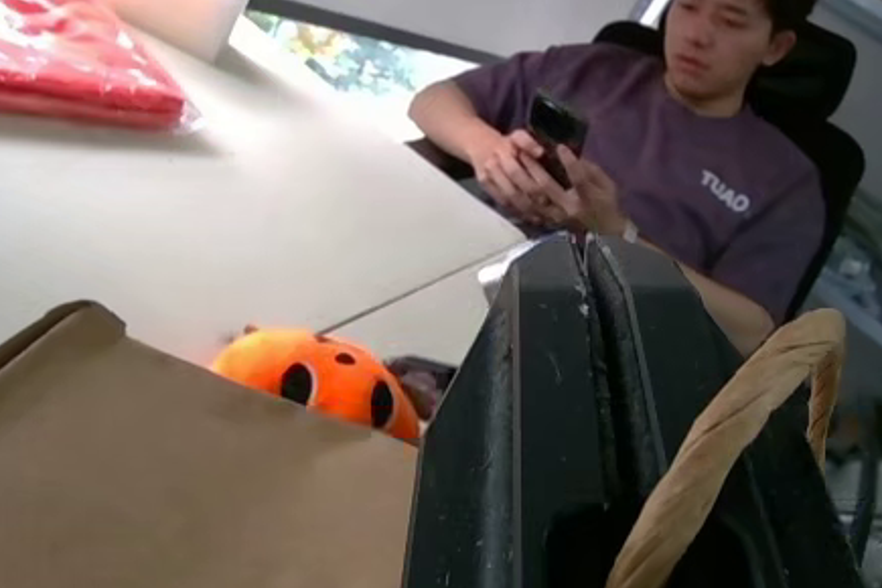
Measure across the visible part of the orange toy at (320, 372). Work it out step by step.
Real size ≈ 7.7 cm
Endpoints: (233, 342), (409, 403)
Apparent size = √((409 − 233)² + (403 − 342)²) = 186 px
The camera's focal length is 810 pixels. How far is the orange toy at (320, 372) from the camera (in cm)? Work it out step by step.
Depth = focal length × real size / apparent size = 810 × 7.7 / 186 = 33.5 cm
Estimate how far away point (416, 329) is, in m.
0.481
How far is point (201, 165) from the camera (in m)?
0.503
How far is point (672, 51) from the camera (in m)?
1.126
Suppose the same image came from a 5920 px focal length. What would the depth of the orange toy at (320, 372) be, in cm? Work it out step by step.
Depth = focal length × real size / apparent size = 5920 × 7.7 / 186 = 245.1 cm
